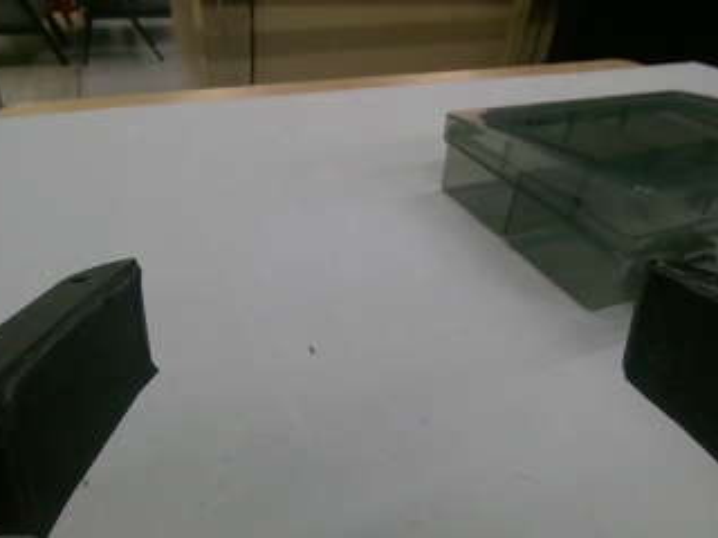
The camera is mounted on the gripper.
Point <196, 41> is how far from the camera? Approximately 142 cm.
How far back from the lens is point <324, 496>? It's 14 cm away.
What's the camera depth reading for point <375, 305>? It's 21 cm away.
